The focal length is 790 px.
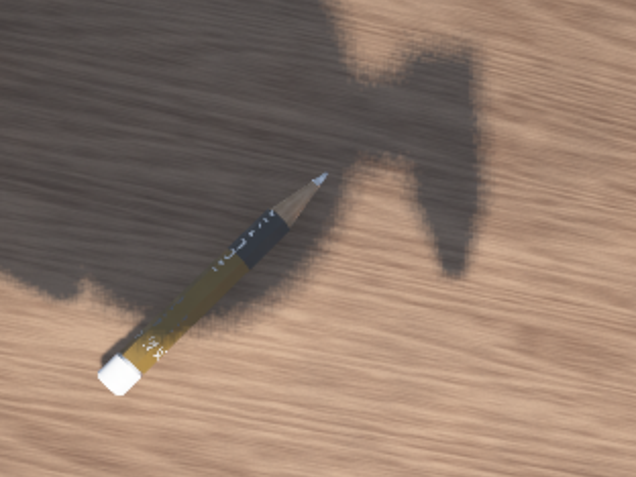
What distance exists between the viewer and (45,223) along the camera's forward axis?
9.66 inches

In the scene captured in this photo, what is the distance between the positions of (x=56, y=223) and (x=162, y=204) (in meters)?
0.03

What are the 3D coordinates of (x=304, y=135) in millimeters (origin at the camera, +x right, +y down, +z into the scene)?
(-4, -32, 257)

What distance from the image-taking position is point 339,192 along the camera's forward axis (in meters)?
0.25

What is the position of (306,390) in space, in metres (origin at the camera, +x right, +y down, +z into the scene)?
(-0.003, 0.045, 0.231)

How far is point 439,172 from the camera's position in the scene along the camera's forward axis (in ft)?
0.83

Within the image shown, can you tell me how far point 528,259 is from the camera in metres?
0.25

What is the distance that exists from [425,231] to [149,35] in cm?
10.8

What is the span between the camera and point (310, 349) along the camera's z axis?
0.771 feet

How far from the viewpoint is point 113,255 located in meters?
0.24

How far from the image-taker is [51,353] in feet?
0.77

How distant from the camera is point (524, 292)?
0.24m

